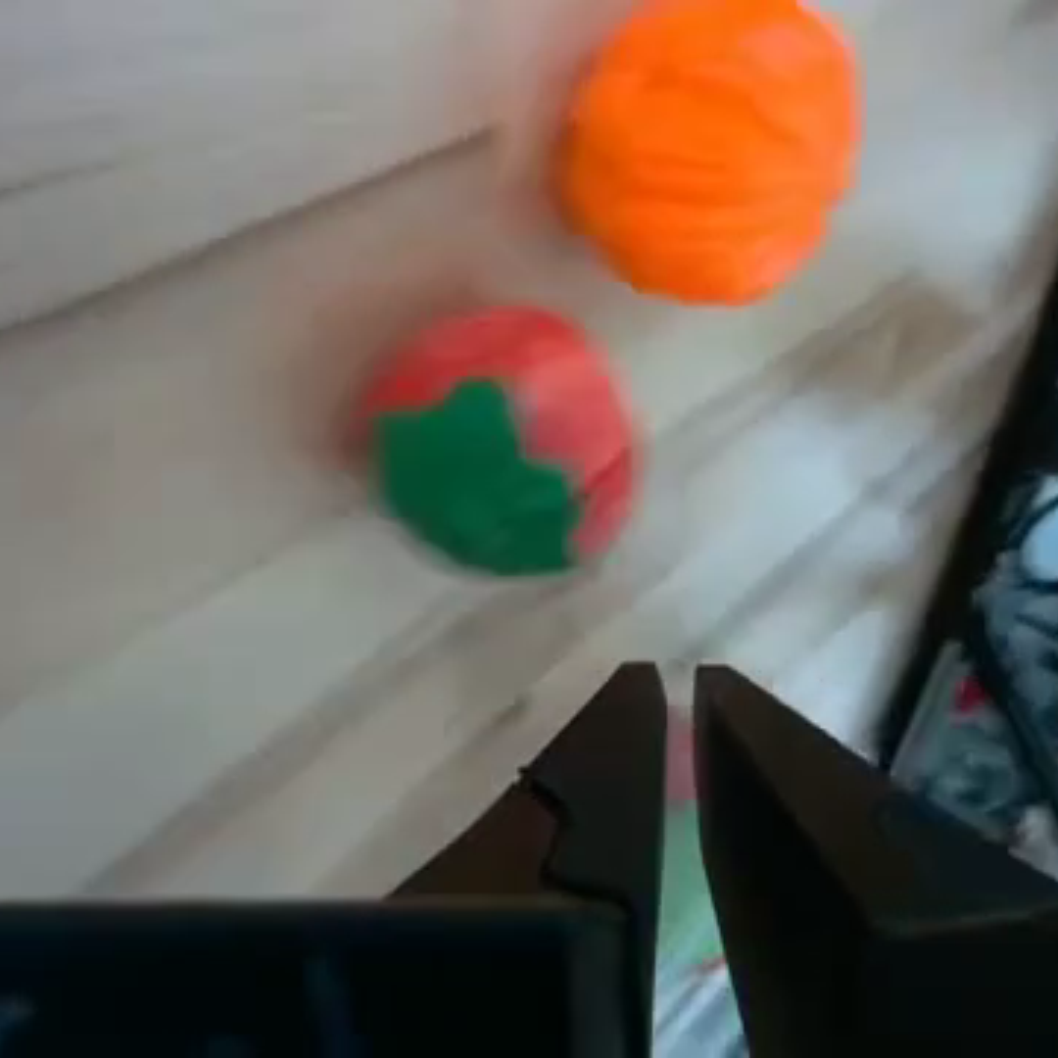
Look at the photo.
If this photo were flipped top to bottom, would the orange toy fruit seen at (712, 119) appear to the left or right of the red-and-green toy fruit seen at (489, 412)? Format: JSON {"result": "right"}
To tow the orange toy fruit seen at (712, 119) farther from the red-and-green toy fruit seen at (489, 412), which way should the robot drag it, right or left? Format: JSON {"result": "right"}
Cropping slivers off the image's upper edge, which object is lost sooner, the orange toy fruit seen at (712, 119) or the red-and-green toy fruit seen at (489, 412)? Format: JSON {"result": "the orange toy fruit"}
